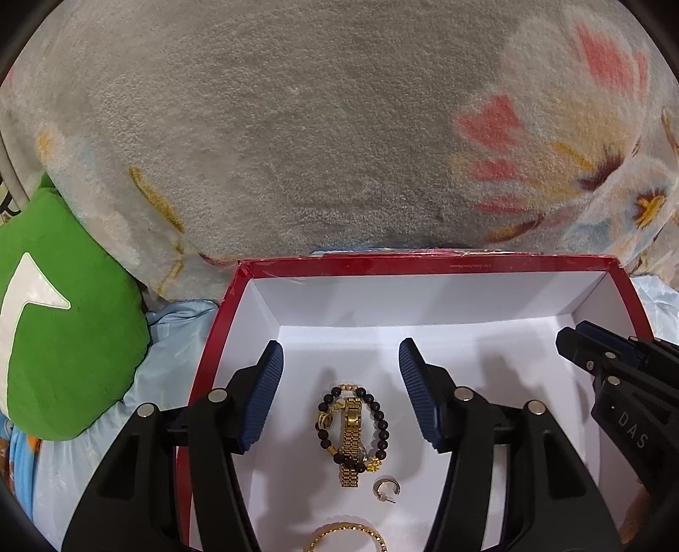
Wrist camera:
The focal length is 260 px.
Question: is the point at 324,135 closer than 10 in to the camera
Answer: yes

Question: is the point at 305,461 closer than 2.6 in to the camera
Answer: no

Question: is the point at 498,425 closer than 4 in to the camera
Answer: yes

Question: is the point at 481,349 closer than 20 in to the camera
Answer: yes

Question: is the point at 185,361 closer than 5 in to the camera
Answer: no

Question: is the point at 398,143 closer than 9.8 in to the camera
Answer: yes

